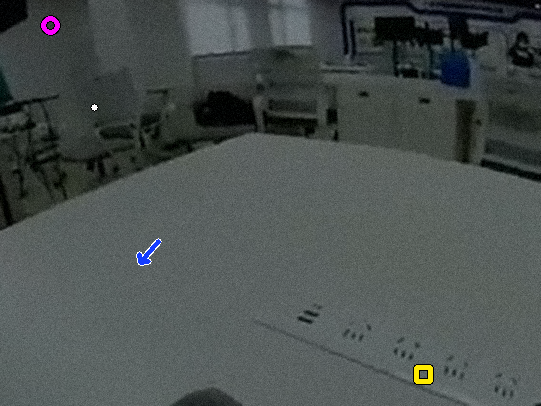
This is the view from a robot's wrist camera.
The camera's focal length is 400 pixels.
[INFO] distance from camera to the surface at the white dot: 321 centimetres.
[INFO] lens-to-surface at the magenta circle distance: 380 centimetres.
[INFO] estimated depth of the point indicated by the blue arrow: 41 centimetres.
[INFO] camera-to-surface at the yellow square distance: 25 centimetres.
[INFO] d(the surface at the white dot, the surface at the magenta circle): 164 centimetres.
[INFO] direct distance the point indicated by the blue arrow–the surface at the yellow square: 30 centimetres.
